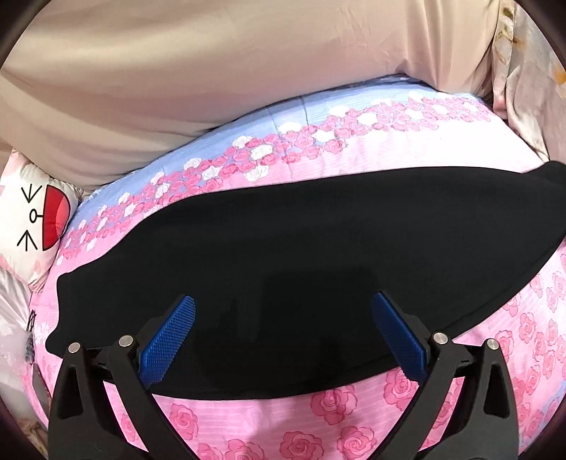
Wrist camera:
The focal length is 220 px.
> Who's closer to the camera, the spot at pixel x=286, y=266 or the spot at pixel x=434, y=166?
The spot at pixel x=286, y=266.
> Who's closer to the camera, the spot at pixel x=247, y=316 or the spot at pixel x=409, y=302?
The spot at pixel x=409, y=302.
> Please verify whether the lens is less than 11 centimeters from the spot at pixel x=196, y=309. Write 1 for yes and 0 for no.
0
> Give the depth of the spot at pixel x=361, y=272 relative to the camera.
The camera is 17.0 centimeters from the spot at pixel x=361, y=272.
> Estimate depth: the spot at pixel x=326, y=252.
Around 18.9 centimeters.
